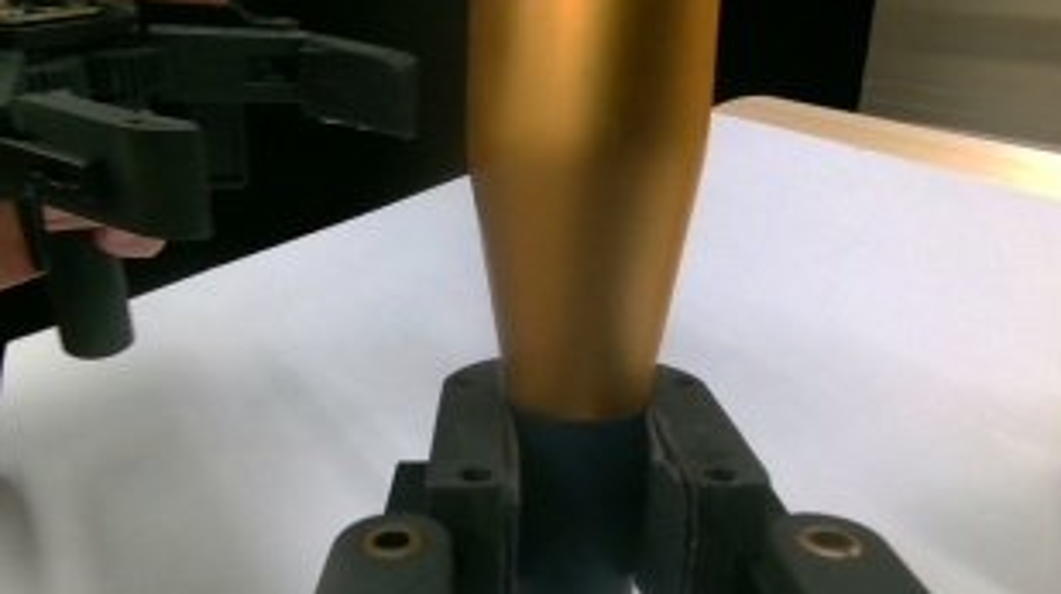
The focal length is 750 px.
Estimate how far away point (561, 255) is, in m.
0.068
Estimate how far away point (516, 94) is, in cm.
6.2
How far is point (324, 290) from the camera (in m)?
0.425
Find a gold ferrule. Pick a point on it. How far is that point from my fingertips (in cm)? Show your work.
Where the fingertips would meet: at (562, 418), depth: about 11.2 cm
Gold ferrule: at (592, 36), depth: about 6.0 cm
Ahead = object depth - fingertip depth = 6.0 - 11.2 = -5.2 cm
Right of the fingertips: about -0.2 cm
Down from the fingertips: about -3.4 cm
Total distance = sqrt(ahead^2 + right^2 + down^2) = sqrt((-5.2)^2 + (-0.2)^2 + (-3.4)^2) = 6.2 cm
